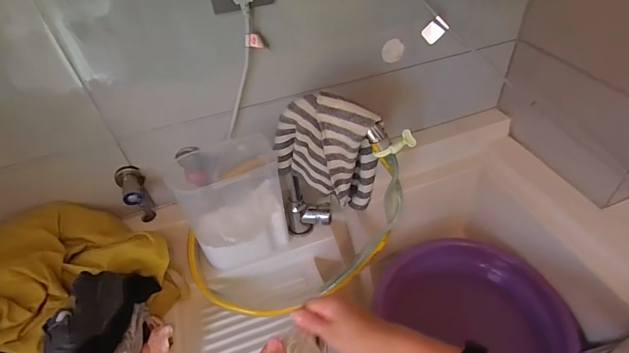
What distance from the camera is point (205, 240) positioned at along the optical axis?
23.75 inches

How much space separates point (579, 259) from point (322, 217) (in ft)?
1.483

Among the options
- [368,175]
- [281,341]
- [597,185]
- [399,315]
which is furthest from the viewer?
[399,315]

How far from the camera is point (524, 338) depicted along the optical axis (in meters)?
0.672

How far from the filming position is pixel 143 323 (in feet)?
1.746

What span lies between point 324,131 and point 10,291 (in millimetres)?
487

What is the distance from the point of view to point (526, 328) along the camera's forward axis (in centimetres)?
67.2

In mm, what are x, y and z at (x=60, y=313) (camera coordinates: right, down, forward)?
(-317, 172, 466)

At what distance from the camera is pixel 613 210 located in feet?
2.109

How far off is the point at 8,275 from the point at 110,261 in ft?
0.392

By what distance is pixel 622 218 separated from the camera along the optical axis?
630 millimetres

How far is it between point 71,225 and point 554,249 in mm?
835

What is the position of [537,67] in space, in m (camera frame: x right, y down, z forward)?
(0.437, -0.215, 0.698)

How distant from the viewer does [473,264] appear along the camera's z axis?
743 millimetres

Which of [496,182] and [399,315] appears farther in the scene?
[399,315]

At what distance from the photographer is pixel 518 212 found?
707mm

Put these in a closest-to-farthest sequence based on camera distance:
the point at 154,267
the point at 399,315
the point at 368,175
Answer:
the point at 368,175, the point at 154,267, the point at 399,315

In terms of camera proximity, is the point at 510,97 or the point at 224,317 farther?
the point at 510,97

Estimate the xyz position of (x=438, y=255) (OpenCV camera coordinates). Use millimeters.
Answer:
(274, 175, 793)

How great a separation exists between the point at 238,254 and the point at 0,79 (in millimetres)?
1259

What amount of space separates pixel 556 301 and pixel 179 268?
2.224ft

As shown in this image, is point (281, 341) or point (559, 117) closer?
point (281, 341)

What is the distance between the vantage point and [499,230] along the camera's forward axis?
74.3cm
